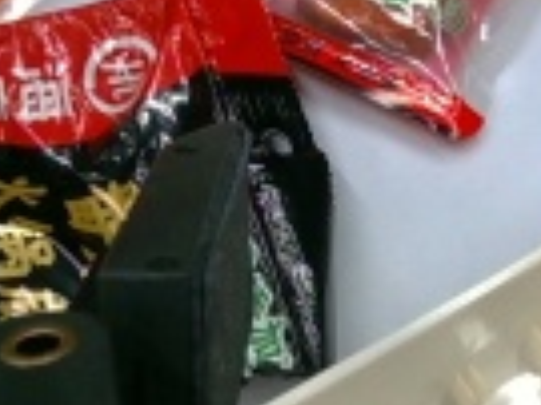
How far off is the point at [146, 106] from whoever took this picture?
26.9 cm

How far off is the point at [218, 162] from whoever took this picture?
9.2 cm

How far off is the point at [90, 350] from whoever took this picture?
6.9 cm

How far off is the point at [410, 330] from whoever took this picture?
19.2 cm

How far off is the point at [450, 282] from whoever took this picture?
25.6 cm

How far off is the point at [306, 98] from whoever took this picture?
29.7 cm

